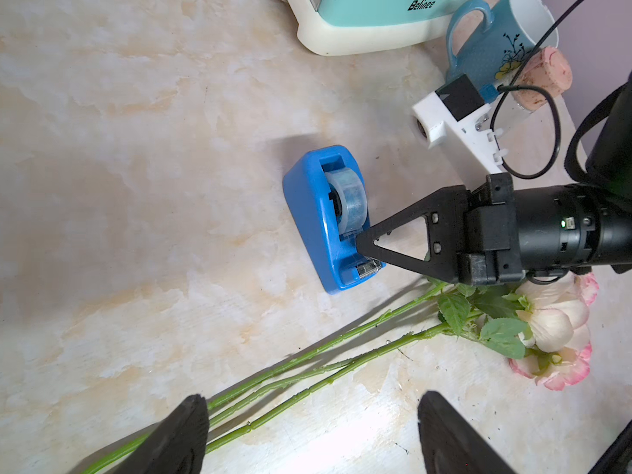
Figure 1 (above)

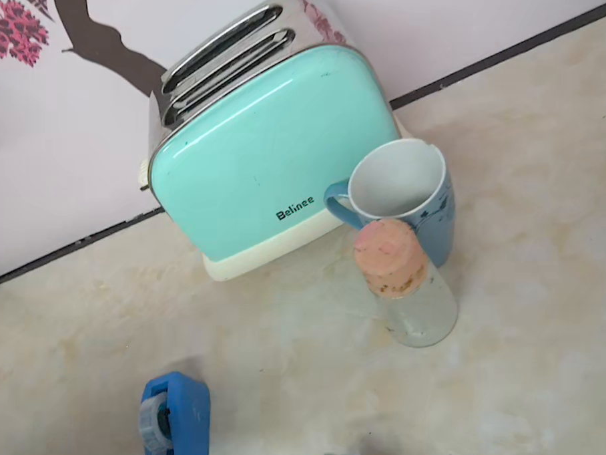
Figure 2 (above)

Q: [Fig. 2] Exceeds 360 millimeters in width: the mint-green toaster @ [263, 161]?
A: no
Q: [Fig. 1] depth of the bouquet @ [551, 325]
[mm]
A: The bouquet @ [551, 325] sits about 296 millimeters away.
